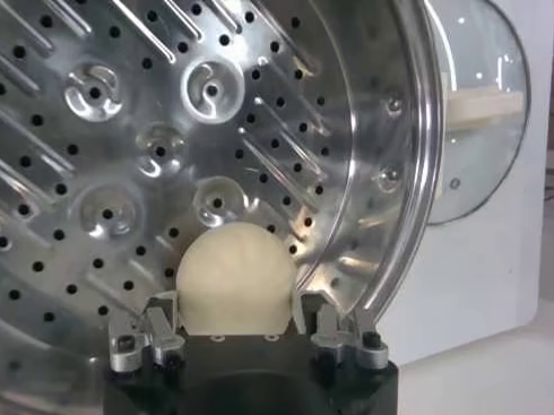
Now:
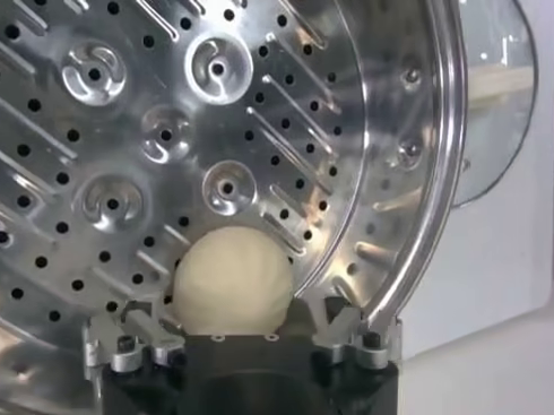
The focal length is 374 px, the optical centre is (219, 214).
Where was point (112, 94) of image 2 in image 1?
[111, 111]
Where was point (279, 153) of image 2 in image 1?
[268, 171]
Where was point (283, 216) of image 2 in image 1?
[270, 231]
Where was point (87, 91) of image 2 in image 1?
[87, 108]
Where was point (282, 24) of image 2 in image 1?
[274, 50]
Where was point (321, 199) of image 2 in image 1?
[307, 216]
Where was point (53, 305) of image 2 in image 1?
[48, 307]
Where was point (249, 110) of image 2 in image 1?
[240, 130]
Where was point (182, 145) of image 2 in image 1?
[175, 161]
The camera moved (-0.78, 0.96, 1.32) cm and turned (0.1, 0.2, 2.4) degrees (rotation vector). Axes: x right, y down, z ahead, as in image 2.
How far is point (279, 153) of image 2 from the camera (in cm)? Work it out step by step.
Match in image 1: (268, 171)
Lens distortion: small
Corrected for the turn = (268, 171) rotated by (-0.1, -0.2, -2.4) degrees = (265, 170)
Parallax in y = 170 − 153 = 17 px
Pixels from centre = 170 − 214 = -44 px
Depth = (focal length × move down − pixels from centre × move ahead) ÷ parallax = (374 × 0.96 − (-44) × 1.32) ÷ 17 = (359.04 − (-58.08)) ÷ 17 = 417.12 ÷ 17 = 24.5 cm
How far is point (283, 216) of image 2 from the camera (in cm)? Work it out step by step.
Match in image 1: (270, 231)
Lens distortion: small
Corrected for the turn = (270, 231) rotated by (-0.1, -0.2, -2.4) degrees = (269, 230)
Parallax in x = 269 − 283 = -14 px
Pixels from centre = 269 − 219 = 50 px
Depth = (focal length × move right − pixels from centre × move ahead) ÷ parallax = (374 × (-0.78) − 50 × 1.32) ÷ (-14) = (-291.72 − 66) ÷ (-14) = -357.72 ÷ (-14) = 25.6 cm
